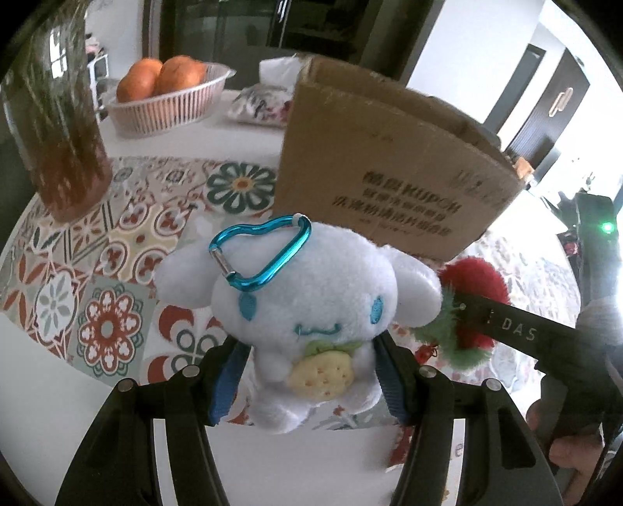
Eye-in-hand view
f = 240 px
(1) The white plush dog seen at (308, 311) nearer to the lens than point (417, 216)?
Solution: Yes
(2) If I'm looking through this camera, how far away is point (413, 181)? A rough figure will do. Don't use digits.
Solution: Eighteen centimetres
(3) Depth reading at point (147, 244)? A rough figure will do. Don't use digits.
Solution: Twenty-one centimetres
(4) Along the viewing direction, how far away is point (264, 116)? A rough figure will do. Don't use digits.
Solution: Thirty-three centimetres
